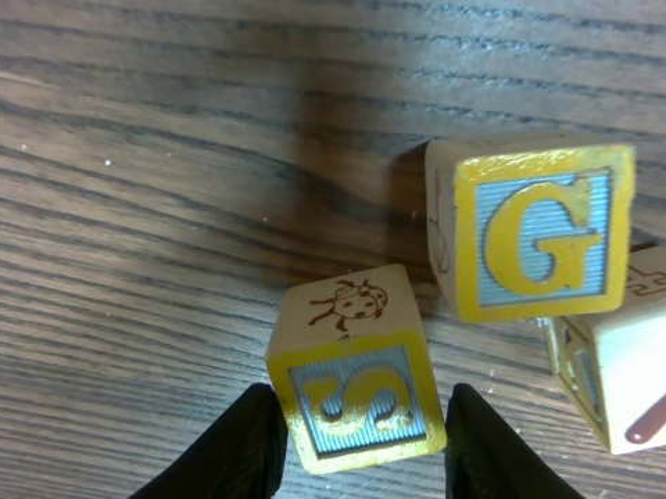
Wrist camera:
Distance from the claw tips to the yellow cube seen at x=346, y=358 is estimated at 2cm.
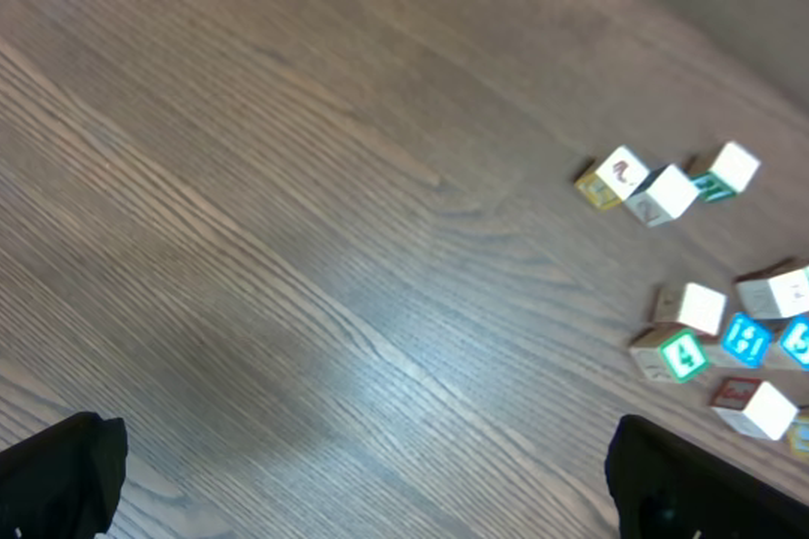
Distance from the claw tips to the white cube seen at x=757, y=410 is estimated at 38cm.
